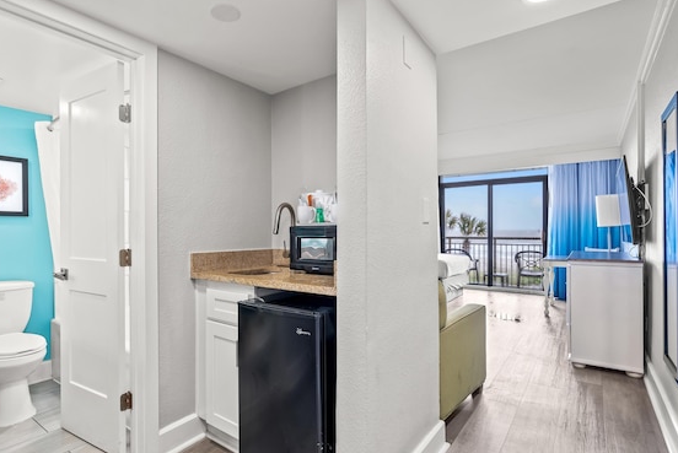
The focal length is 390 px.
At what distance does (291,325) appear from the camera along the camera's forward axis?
1.66 metres

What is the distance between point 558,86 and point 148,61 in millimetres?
3243

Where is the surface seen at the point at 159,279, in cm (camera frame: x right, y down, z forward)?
(-97, 28, 204)

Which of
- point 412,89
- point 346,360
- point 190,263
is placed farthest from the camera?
point 190,263

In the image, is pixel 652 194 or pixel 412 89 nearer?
pixel 412 89

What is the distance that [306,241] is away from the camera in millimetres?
2269

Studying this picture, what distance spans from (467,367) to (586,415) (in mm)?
776

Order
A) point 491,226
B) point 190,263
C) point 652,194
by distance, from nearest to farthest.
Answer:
point 190,263 → point 652,194 → point 491,226

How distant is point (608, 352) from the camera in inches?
129

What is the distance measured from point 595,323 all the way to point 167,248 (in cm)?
341

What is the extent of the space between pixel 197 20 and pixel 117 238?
1.18 metres

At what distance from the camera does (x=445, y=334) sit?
2.31 meters

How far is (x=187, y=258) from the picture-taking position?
220 cm

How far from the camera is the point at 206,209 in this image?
233cm

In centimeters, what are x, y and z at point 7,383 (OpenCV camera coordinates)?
(-210, 100, 235)

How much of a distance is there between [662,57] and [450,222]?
229 inches

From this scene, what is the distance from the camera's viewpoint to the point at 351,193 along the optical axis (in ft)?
5.02

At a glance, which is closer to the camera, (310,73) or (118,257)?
(118,257)

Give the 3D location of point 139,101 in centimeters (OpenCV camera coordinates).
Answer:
(-105, -66, 197)

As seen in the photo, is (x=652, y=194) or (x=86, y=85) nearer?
(x=86, y=85)

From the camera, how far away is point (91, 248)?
2114mm

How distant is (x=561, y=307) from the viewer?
592 cm

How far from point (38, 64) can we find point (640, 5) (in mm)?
3435
